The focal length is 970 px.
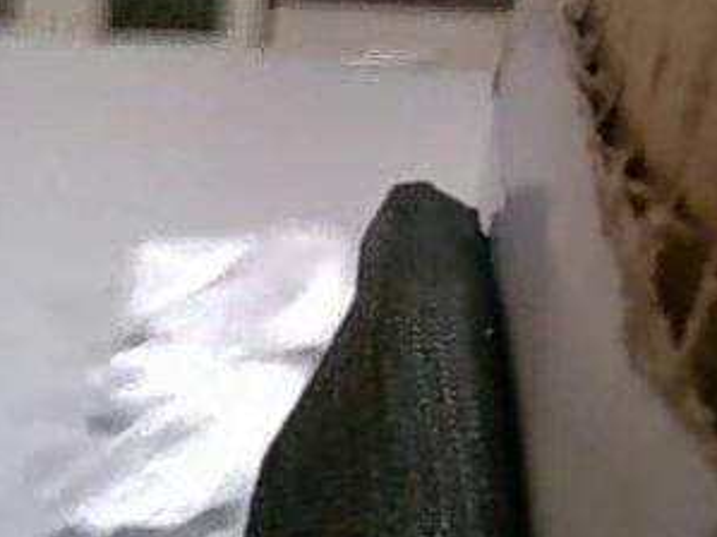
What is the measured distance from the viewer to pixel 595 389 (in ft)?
0.214

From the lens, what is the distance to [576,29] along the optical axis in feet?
0.235

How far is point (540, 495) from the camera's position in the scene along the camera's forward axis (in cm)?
6.6

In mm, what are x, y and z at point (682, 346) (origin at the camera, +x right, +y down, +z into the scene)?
(20, 5, 58)

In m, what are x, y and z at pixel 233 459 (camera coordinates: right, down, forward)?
(-0.038, 0.057, 0.307)

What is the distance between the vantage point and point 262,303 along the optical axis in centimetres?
37.8

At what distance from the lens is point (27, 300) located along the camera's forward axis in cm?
42.2

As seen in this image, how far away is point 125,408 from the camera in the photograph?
1.093 feet

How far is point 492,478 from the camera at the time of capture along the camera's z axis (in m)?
0.065

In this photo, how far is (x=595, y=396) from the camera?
6.5 cm

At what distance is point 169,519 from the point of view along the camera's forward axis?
30.4 cm

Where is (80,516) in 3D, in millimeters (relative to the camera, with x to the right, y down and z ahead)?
(-85, 75, 314)
